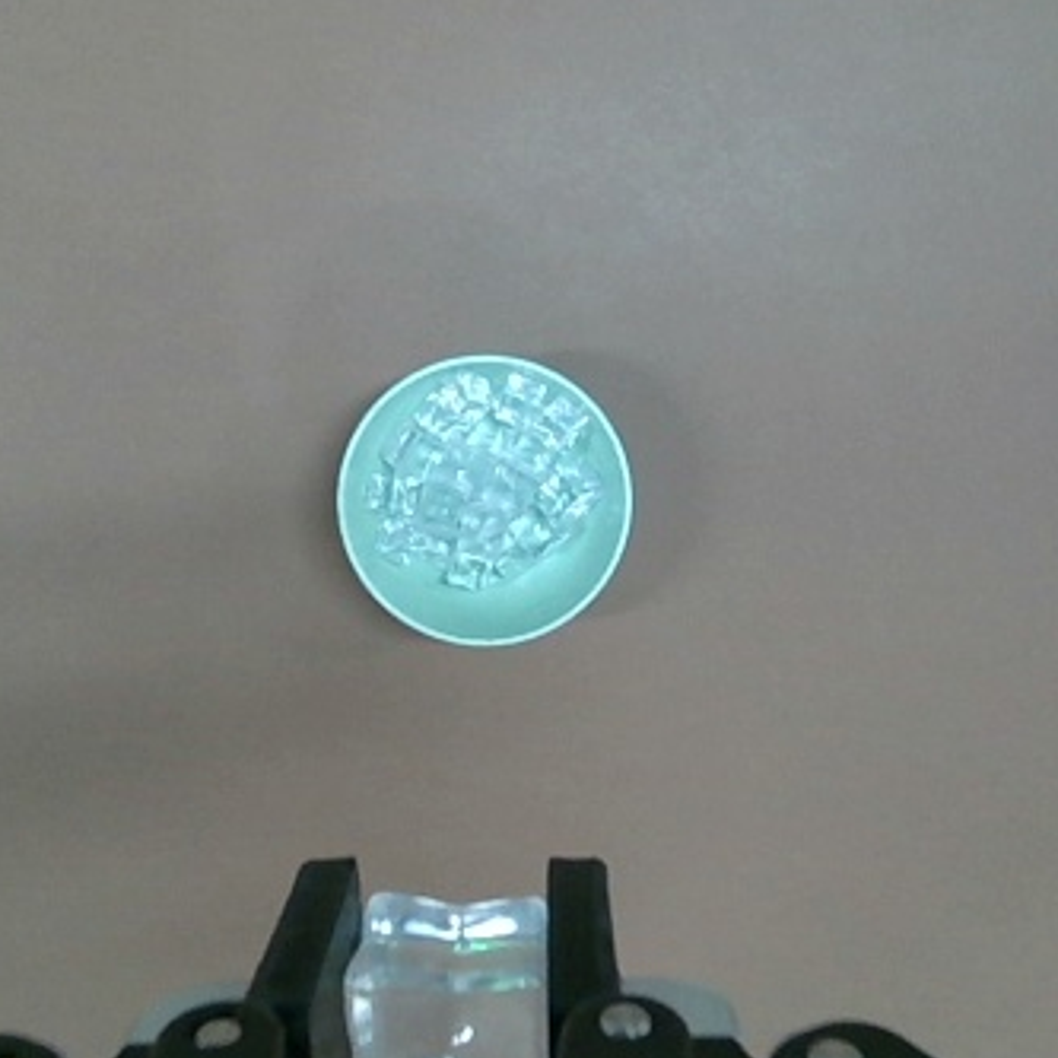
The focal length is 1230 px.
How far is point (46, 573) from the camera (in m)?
0.61
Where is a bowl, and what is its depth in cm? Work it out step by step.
Pixel: (366, 503)
Edge pixels: (338, 501), (633, 501)
Span in pixels = 633 - 338 = 295 px
True span ≈ 13.7 cm
Distance = focal length * true span / span in pixels = 1230 * 13.7 / 295 = 57.1 cm
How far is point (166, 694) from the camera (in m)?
0.62
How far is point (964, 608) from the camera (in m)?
0.63
